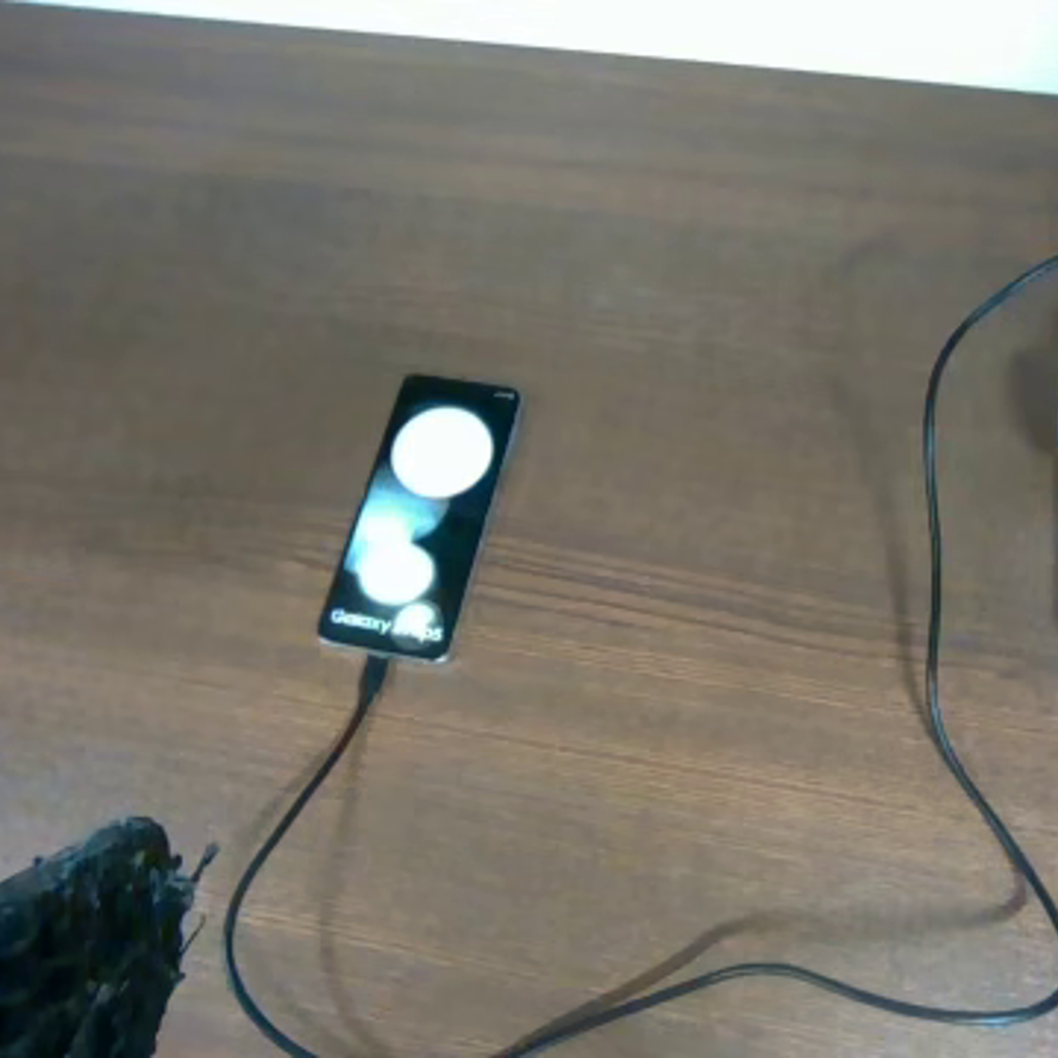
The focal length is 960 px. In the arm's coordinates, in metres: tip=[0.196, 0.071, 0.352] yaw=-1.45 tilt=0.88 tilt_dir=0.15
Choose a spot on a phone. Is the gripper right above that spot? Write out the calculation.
Phone: at (409, 553)
Going straight down, the gripper lands at: (662, 963)
Offset right in the image ≈ -0.135 m
Offset up in the image ≈ 0.197 m
Image right, in the arm's axes = (cos(yaw), sin(yaw)) = (cos(-1.45), sin(-1.45)) = (0.121, -0.993)
Image up, in the arm's axes = (-sin(yaw), cos(yaw)) = (0.993, 0.121)
Move = offset right · image right + offset up · image up = -0.135 · (0.121, -0.993) + 0.197 · (0.993, 0.121) = (0.179, 0.158) m
Goal = tip + move = (0.196, 0.071) + (0.179, 0.158) = (0.375, 0.229) m
Distance to move = √(0.179² + 0.158²) = 0.239 m
Lined up (within 0.02 m)? 0.239 ≥ 0.02, so no
